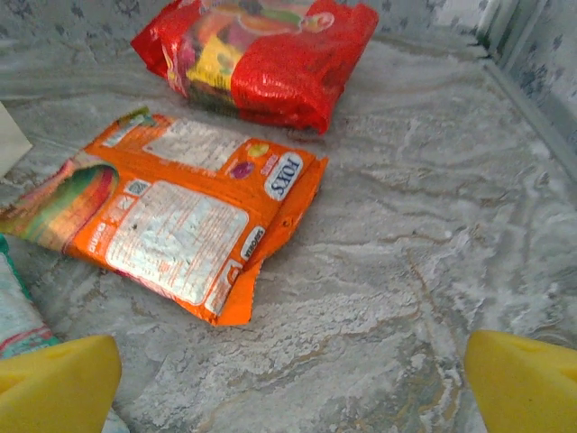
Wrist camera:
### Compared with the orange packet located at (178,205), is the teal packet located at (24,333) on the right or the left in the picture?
left

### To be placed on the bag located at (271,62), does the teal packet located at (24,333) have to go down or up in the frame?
up

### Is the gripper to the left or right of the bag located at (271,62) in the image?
right

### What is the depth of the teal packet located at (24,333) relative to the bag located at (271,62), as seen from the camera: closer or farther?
closer

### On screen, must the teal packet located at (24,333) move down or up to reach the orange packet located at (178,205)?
up

